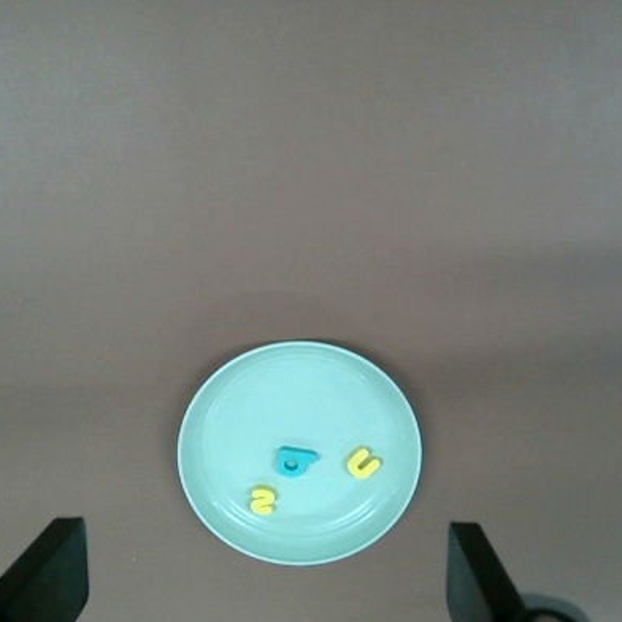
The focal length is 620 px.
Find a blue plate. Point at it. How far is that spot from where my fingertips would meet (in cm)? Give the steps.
Where the fingertips would meet: at (272, 535), depth ~ 16.4 cm
Blue plate: at (300, 445), depth ~ 51.7 cm
Forward = object depth - fingertip depth = 51.7 - 16.4 = 35.3 cm
Right of the fingertips ~ 0.0 cm
Down from the fingertips ~ 5.2 cm
Distance = sqrt(forward**2 + right**2 + down**2) = sqrt(35.3**2 + 0.0**2 + 5.2**2) = 35.7 cm
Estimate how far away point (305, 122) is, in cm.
46.2
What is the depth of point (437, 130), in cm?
46.5
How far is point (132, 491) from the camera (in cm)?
53.1
